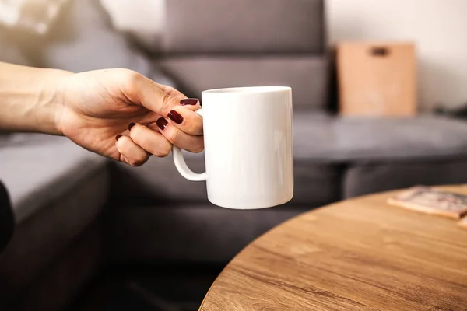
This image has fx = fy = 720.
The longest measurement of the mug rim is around 0.085m.
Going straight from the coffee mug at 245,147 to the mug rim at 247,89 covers 0.075m.
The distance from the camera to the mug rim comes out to 0.691m.
